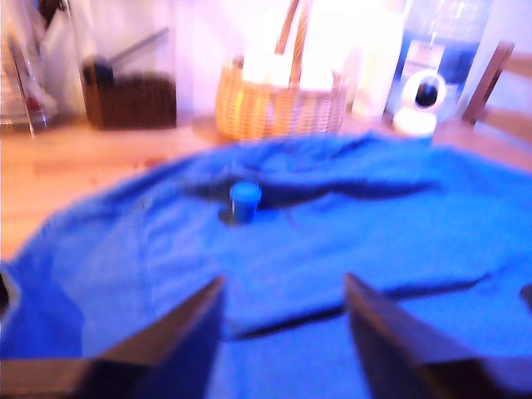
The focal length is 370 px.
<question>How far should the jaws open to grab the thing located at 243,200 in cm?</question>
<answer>About 3.4 cm, judging by the image.</answer>
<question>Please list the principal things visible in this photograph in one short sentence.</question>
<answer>The photograph shows a small blue object, a rumpled blue cloth, a wooden surface, a wicker basket, a round white device with a dark circular front, and dark gripper fingers.</answer>
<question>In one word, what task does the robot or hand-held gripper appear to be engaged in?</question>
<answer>Grasping</answer>
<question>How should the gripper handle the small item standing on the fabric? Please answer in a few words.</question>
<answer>Grip its sides gently, avoiding the fabric.</answer>
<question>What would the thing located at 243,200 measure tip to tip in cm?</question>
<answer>around 4.9 cm</answer>
